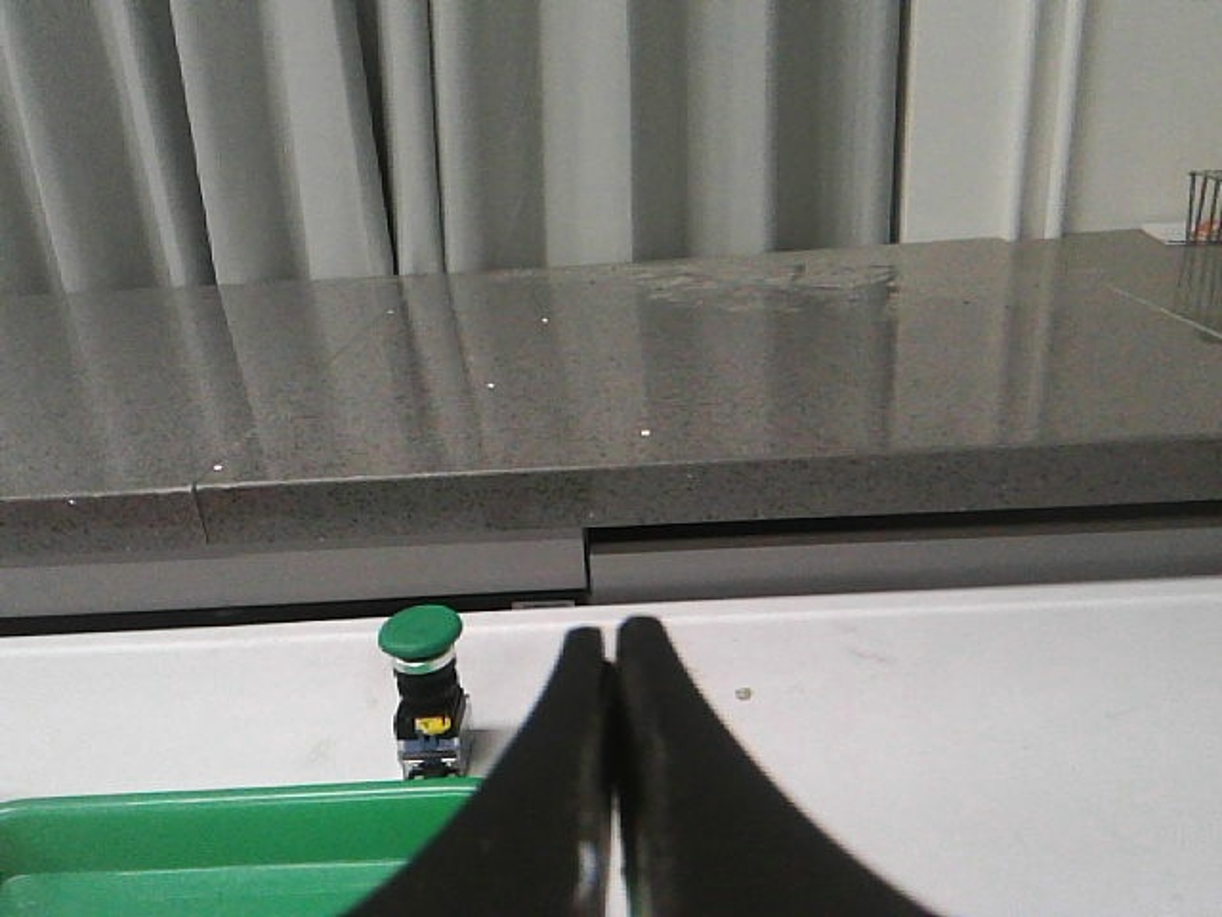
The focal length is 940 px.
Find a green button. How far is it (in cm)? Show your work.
Position in the image: (422, 631)
Opposite edges: (380, 632), (461, 632)
Apparent size = 461 - 380 = 81 px
Actual size ≈ 3.7 cm
Distance from the camera = focal length * actual size / apparent size = 940 * 3.7 / 81 = 42.9 cm
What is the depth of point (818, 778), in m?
0.437
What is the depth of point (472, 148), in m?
1.090
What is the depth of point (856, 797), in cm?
42.4
